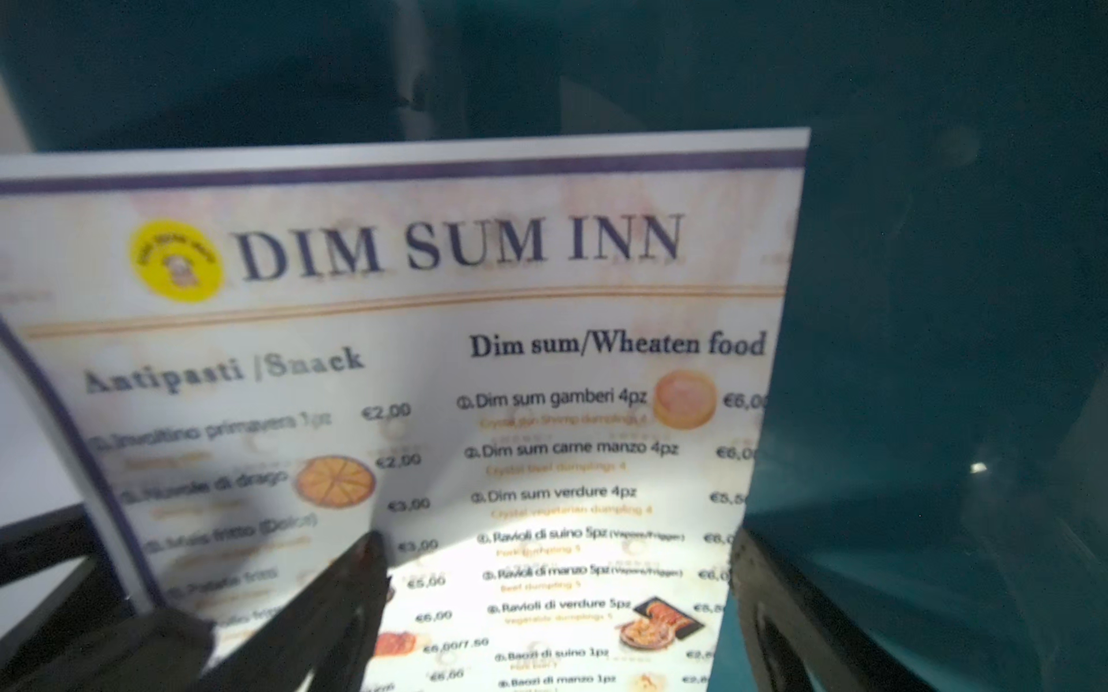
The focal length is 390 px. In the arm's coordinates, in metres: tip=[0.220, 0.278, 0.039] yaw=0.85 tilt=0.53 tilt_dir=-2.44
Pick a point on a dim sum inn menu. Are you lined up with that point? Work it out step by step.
Dim sum inn menu: at (448, 344)
Spot straight below the gripper: (575, 531)
Offset right in the image ~ -0.025 m
Offset up in the image ~ 0.050 m
Image right, in the arm's axes = (cos(yaw), sin(yaw)) = (cos(0.85), sin(0.85)) = (0.660, 0.751)
Image up, in the arm's axes = (-sin(yaw), cos(yaw)) = (-0.751, 0.660)
Move = offset right * image right + offset up * image up = -0.025 * (0.660, 0.751) + 0.050 * (-0.751, 0.660) = (-0.054, 0.014) m
Target = tip + move = (0.220, 0.278) + (-0.054, 0.014) = (0.166, 0.292) m
Length of the move = sqrt((-0.054)**2 + 0.014**2) = 0.056 m
Lined up (within 0.02 m)? 0.056 >= 0.02, so no
